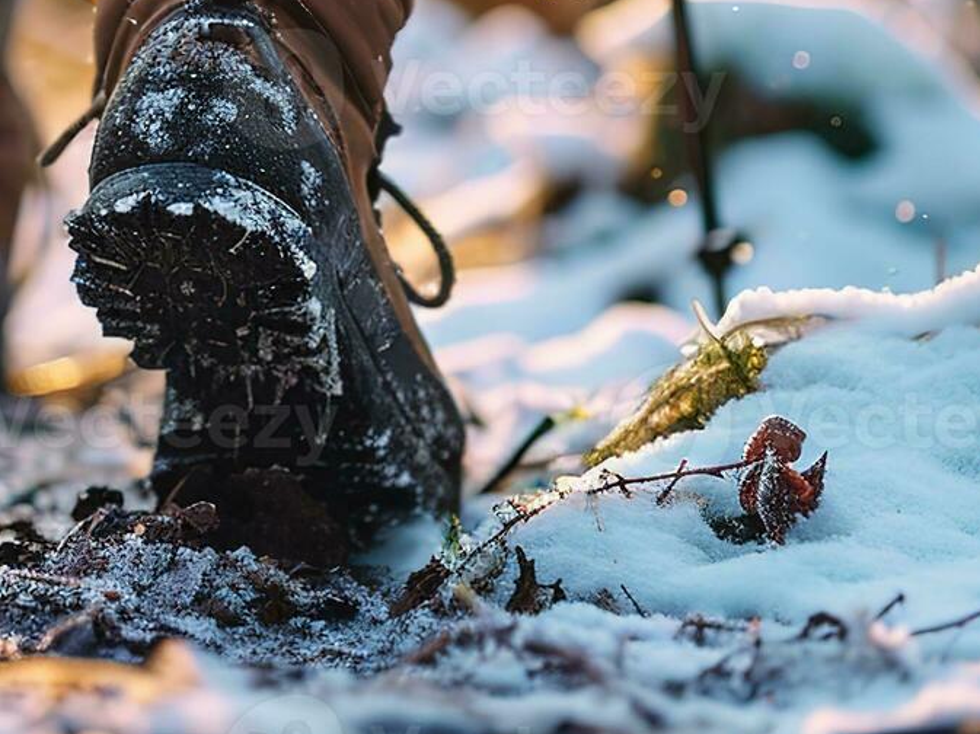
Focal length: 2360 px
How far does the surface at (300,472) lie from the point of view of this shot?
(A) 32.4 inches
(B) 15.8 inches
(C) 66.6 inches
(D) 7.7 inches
(A) 32.4 inches
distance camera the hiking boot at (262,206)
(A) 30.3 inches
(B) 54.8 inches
(A) 30.3 inches
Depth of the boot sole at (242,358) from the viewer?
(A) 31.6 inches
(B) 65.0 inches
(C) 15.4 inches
(A) 31.6 inches
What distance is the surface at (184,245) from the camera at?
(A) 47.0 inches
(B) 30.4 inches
(B) 30.4 inches
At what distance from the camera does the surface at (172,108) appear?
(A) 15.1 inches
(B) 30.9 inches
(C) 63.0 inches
(B) 30.9 inches
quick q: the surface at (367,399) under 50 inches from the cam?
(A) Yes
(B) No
(A) Yes
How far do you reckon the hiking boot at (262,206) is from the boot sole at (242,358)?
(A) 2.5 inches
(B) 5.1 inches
(A) 2.5 inches
